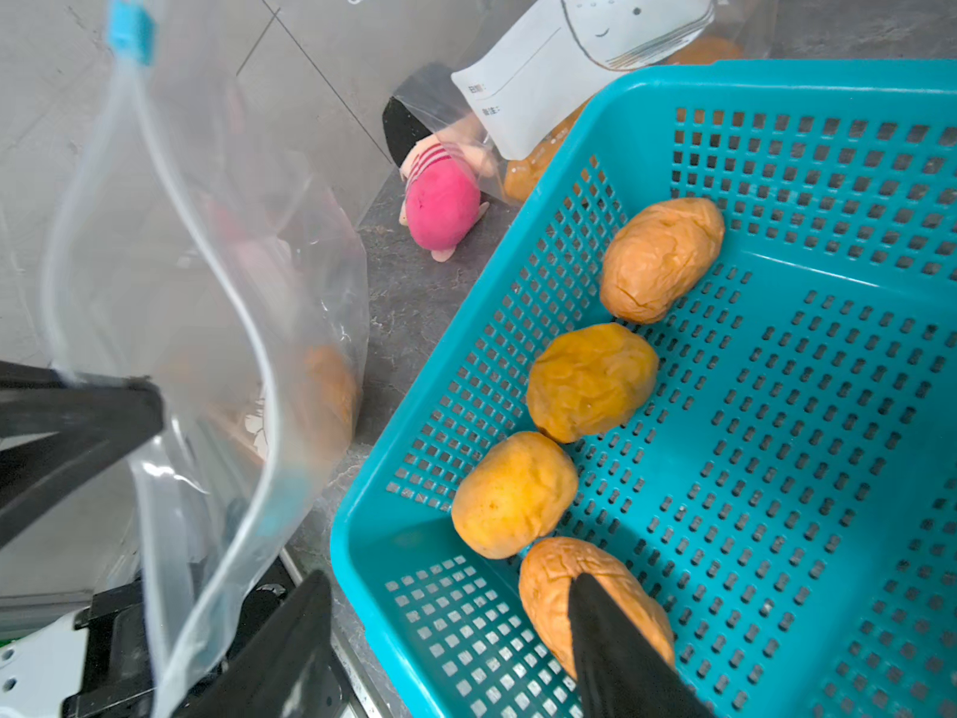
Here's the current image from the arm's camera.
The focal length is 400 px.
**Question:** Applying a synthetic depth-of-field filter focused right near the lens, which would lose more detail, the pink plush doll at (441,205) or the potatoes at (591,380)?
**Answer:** the pink plush doll

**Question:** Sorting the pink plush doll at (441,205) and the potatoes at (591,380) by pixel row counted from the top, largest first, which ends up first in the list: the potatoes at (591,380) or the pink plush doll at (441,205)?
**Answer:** the potatoes

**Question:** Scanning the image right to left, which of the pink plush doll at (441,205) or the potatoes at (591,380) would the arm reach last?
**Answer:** the pink plush doll

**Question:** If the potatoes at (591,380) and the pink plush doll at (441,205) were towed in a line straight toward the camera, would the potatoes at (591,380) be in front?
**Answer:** yes

